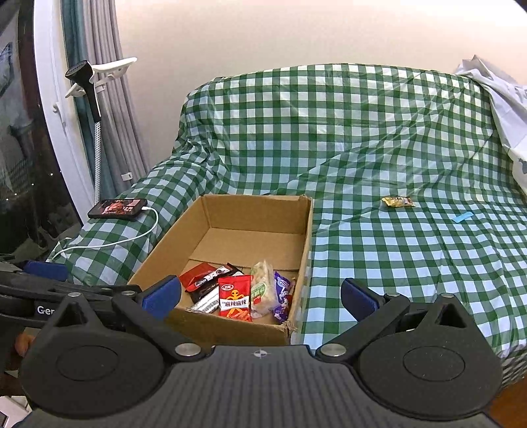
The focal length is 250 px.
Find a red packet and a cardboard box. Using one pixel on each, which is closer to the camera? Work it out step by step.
Red packet: at (235, 288), depth ≈ 44.5 cm
Cardboard box: at (242, 230), depth ≈ 63.6 cm
Comparison: 44.5 < 63.6
Closer to the camera: red packet
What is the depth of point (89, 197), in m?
1.053
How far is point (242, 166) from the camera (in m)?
0.857
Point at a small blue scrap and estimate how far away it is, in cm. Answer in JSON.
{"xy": [467, 214], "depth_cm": 57.5}
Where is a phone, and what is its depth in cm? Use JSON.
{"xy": [108, 208], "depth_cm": 52.2}
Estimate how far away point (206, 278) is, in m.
0.476
